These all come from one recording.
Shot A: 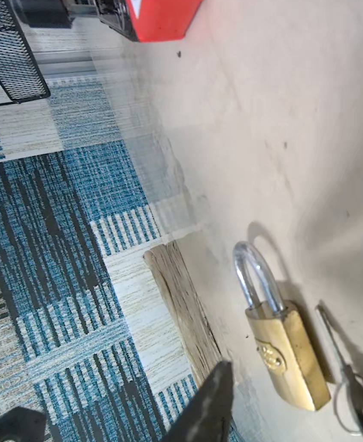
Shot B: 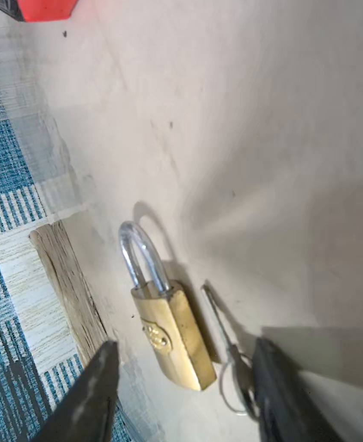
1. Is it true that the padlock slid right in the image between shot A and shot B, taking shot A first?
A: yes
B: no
B
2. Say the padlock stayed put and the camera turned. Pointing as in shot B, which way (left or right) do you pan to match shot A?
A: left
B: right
A
